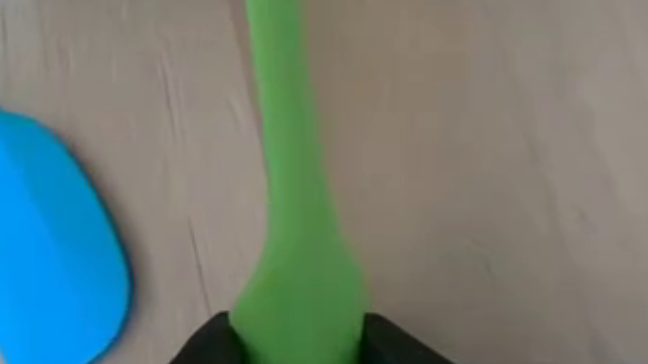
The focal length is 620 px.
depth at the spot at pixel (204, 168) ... 4.3 in.
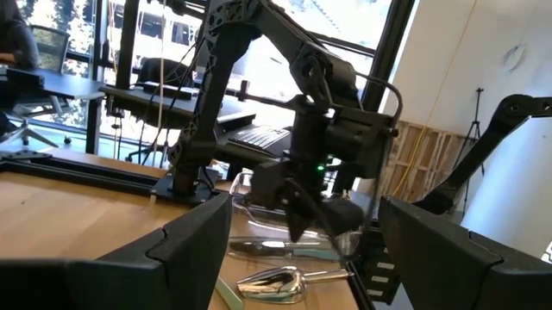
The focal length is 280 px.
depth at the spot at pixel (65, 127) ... 120.7 in.
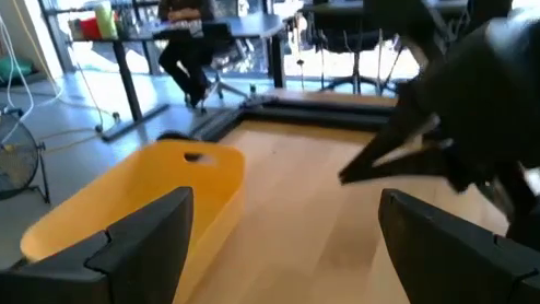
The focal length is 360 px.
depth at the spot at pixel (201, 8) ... 101.5 in.
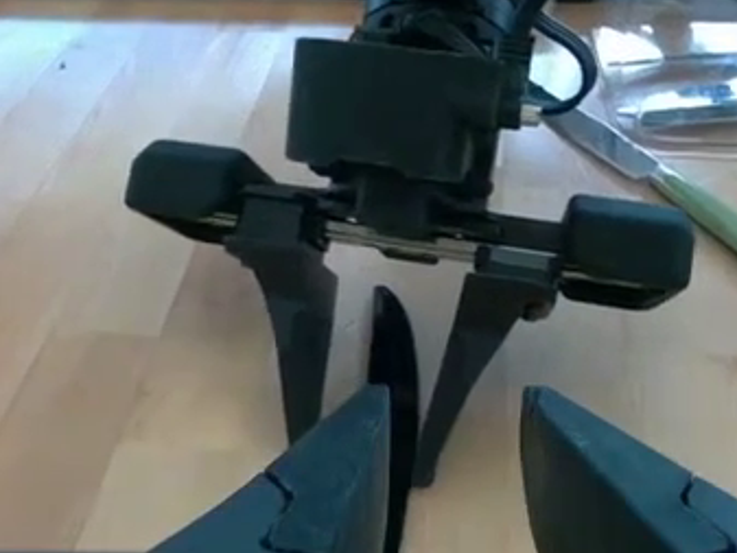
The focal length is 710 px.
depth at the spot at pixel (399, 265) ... 12.4 in.
